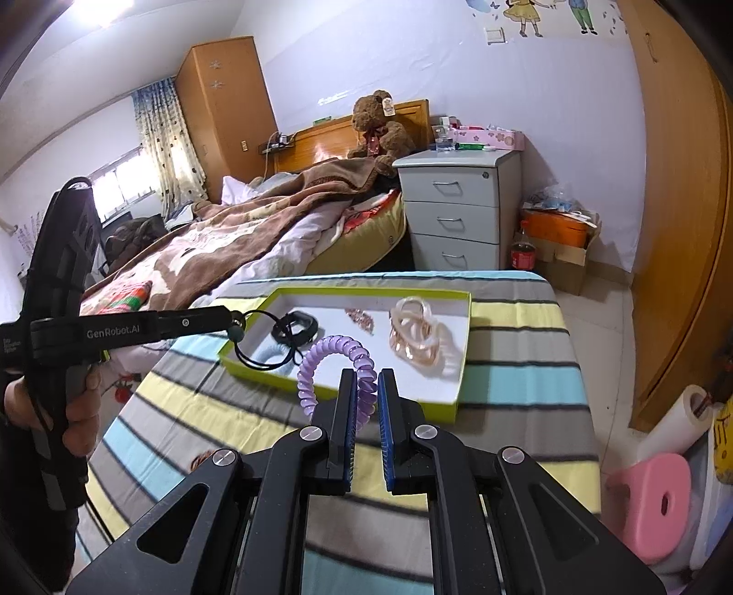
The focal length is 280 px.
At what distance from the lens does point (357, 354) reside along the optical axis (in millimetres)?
130

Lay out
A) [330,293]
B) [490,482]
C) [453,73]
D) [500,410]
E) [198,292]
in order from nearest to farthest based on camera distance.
[490,482]
[500,410]
[330,293]
[198,292]
[453,73]

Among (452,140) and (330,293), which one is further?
(452,140)

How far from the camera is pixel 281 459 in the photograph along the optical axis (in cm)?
6.7

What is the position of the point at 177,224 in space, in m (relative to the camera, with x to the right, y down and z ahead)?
(-1.694, -0.751, 2.066)

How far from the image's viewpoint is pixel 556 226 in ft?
2.96

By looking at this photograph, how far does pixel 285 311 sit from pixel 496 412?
32.0cm

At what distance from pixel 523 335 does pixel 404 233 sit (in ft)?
3.14

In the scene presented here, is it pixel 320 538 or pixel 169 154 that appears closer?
pixel 320 538

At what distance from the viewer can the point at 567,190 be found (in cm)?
93.7

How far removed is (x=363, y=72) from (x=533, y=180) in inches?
45.13

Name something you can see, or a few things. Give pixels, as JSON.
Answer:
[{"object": "purple coil hair tie", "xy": [337, 362]}]

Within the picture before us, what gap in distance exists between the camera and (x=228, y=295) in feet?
1.69

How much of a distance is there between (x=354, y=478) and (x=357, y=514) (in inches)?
1.27

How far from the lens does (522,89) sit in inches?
31.84

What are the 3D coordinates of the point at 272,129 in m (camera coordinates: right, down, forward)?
(-0.784, -1.510, 1.958)

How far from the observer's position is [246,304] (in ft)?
1.52

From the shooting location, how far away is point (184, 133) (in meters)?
1.92
